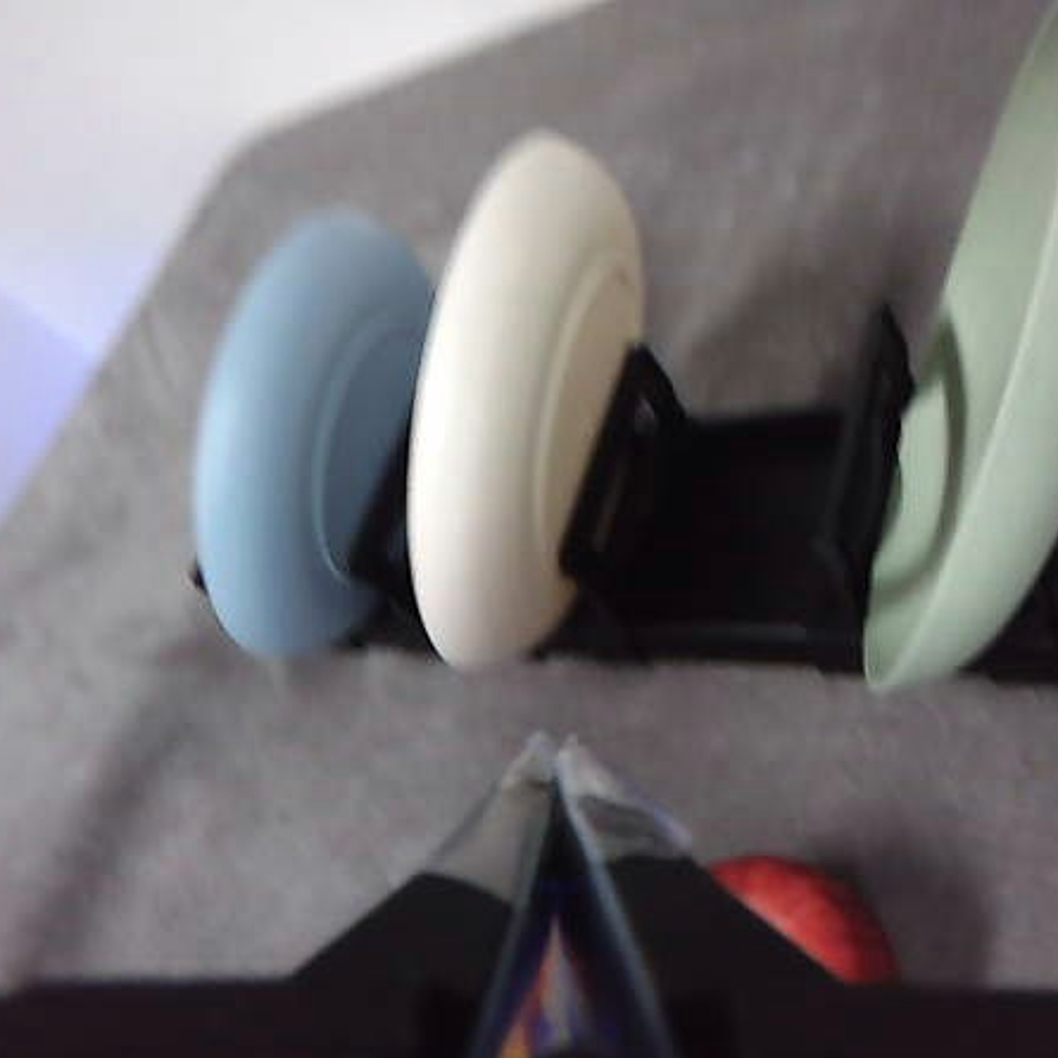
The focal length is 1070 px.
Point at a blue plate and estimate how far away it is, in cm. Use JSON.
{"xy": [315, 367], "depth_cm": 42.7}
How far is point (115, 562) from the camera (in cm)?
74.0
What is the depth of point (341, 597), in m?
0.474
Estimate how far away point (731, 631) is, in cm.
40.3
